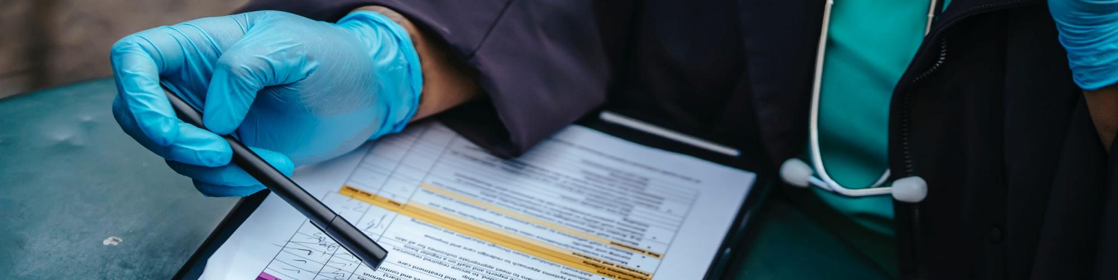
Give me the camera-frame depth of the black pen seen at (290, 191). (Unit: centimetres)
46.2 cm
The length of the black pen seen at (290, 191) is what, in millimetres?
128 mm
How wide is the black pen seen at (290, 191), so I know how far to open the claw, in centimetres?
1.0 cm
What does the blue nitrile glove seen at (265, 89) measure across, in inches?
3.5 in
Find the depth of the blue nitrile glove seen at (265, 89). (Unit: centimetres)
51.6 cm
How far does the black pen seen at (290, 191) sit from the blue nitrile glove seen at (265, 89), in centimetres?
7.7 cm
